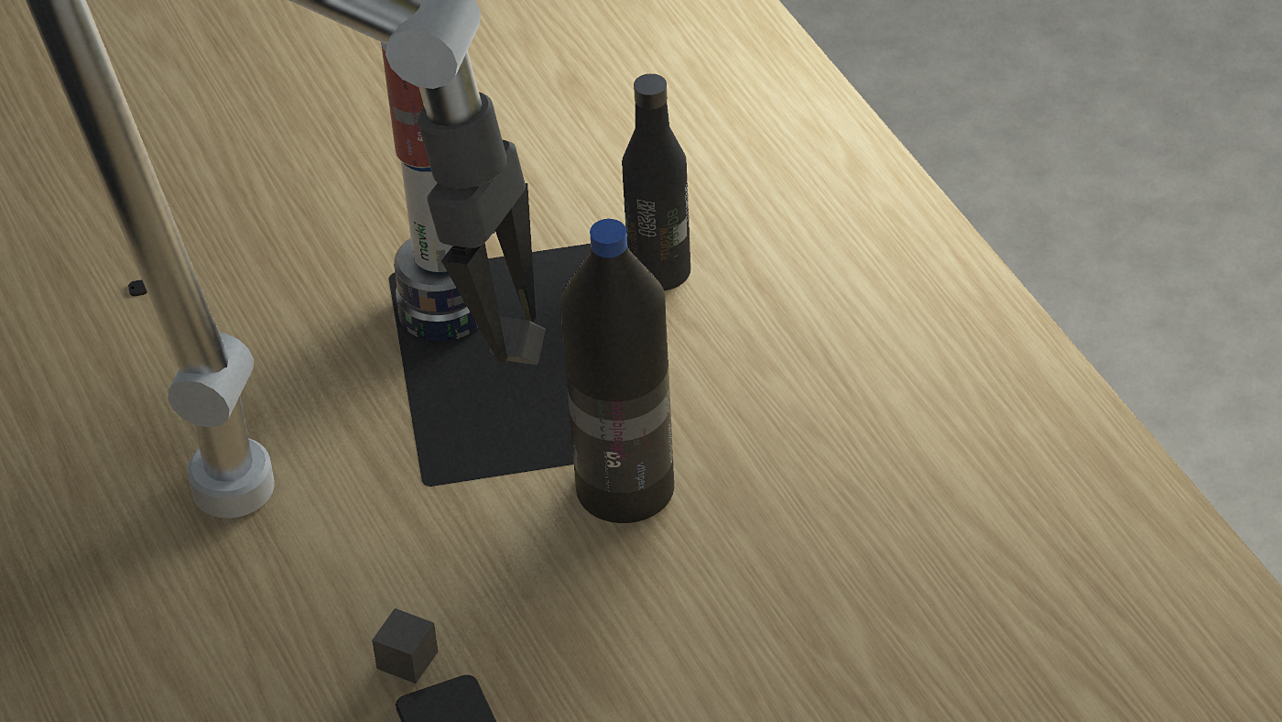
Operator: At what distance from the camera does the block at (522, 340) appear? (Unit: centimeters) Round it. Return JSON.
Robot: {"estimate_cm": 246}
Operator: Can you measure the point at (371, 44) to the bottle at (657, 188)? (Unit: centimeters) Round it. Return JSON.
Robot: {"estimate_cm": 50}
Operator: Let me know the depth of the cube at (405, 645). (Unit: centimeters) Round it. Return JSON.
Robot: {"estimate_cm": 253}
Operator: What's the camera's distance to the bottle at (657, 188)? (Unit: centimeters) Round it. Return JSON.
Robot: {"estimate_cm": 278}
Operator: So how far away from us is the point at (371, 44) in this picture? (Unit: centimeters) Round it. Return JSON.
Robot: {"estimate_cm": 315}
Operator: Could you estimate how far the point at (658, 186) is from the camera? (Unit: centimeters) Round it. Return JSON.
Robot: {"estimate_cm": 278}
